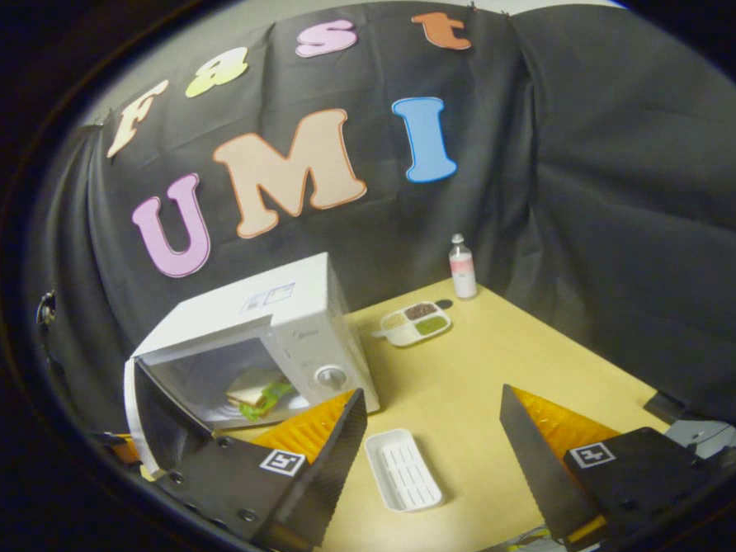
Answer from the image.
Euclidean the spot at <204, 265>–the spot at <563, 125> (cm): 117.7
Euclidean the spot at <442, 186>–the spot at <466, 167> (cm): 10.5
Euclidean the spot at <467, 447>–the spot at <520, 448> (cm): 27.9
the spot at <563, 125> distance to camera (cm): 52.9
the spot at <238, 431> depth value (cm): 41.0
